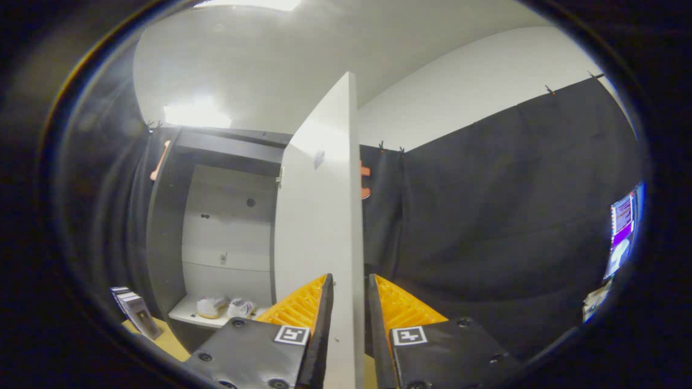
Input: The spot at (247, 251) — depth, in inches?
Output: 25.3 in
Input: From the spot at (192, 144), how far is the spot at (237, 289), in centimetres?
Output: 57.3 cm
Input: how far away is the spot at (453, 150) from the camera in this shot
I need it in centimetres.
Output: 98.9 cm
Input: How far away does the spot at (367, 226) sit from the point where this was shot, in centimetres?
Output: 109.8 cm
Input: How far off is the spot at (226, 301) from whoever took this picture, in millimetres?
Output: 485 mm
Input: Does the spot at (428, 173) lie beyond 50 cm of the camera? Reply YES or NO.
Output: YES
